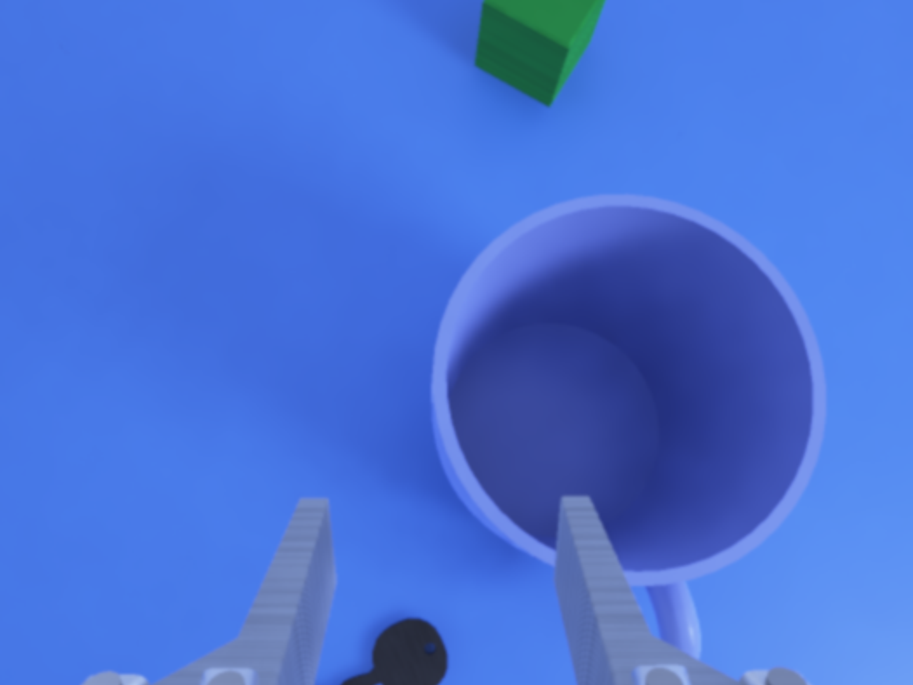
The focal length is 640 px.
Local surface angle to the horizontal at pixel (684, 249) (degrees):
89°
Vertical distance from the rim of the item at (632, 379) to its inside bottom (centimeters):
9.2 cm
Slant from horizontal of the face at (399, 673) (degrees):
0°
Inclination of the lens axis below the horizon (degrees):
75°
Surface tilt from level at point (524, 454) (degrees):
0°
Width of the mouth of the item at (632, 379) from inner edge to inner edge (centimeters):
9.1 cm
